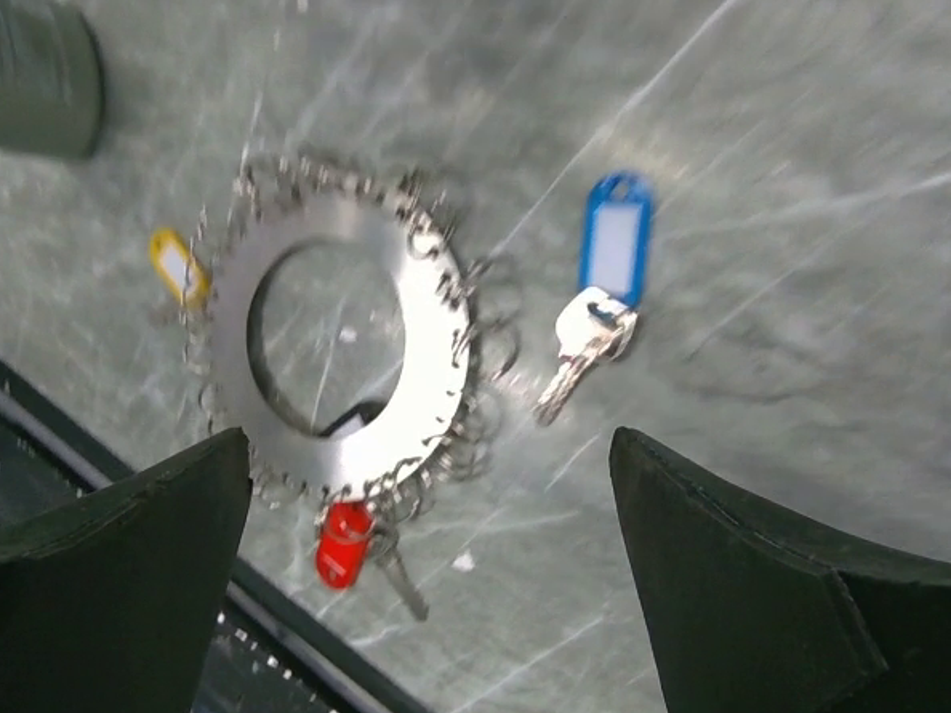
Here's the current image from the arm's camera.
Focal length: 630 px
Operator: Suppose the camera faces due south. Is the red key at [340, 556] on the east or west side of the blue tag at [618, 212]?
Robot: east
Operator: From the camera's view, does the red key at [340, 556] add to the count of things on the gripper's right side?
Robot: no
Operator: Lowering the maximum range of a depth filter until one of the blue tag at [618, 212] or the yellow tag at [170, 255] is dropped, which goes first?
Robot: the yellow tag
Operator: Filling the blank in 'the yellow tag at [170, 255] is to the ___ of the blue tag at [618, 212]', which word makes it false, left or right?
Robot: right
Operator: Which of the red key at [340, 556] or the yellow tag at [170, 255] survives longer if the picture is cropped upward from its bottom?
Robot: the yellow tag
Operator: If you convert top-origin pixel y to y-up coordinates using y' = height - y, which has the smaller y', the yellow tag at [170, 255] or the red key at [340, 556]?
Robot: the red key
